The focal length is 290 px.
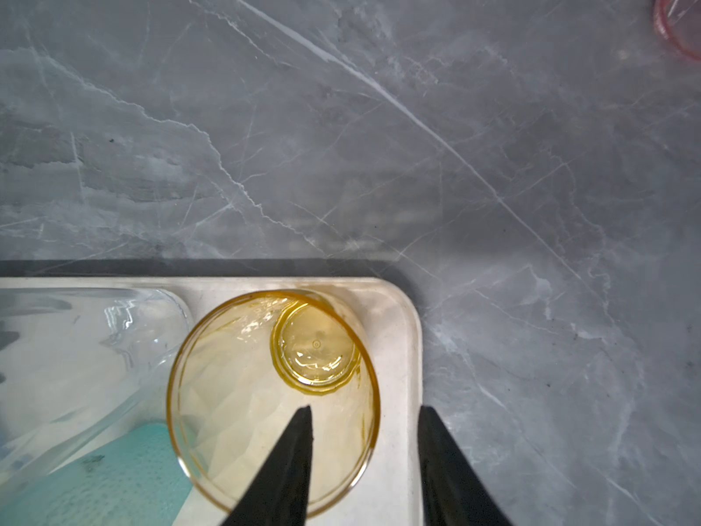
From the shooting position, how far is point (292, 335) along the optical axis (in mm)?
207

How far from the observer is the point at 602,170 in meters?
0.191

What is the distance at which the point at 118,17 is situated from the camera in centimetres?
21.6

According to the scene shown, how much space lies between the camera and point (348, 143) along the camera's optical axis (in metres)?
0.205

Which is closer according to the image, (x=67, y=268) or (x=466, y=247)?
(x=466, y=247)

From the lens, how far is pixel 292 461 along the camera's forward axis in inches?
2.83

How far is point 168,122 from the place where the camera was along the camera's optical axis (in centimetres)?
21.5

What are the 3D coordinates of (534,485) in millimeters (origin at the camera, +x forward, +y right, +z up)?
(199, 125, -141)

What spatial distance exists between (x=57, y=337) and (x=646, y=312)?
1.346 ft

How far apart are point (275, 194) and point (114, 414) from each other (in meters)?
0.186

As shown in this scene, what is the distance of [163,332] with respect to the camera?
0.215m

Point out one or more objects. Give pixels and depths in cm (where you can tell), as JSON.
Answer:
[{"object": "amber glass", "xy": [242, 364]}, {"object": "tray", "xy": [396, 328], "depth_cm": 20.1}]

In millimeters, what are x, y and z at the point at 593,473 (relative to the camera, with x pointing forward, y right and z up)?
(196, 164, -133)

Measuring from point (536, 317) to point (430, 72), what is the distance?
174mm

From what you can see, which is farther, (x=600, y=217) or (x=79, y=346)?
(x=79, y=346)

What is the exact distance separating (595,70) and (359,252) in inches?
7.77

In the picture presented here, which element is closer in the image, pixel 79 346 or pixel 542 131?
pixel 542 131

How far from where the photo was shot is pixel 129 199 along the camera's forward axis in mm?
219
